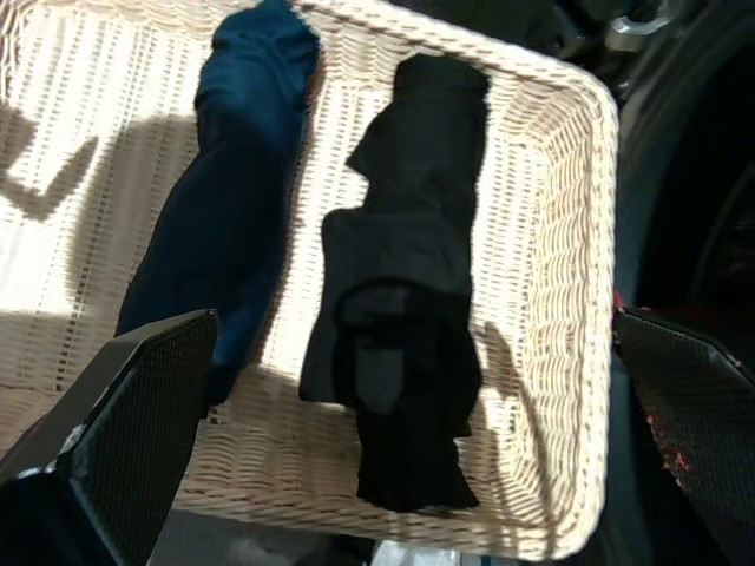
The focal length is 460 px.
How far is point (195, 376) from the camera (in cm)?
9.3
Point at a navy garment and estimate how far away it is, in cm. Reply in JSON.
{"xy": [214, 256], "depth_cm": 28.5}
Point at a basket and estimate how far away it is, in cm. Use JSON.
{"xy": [100, 73], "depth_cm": 33.2}
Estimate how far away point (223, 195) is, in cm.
28.6
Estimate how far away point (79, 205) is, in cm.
32.0
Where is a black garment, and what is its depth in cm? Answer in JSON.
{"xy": [386, 297], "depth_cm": 29.6}
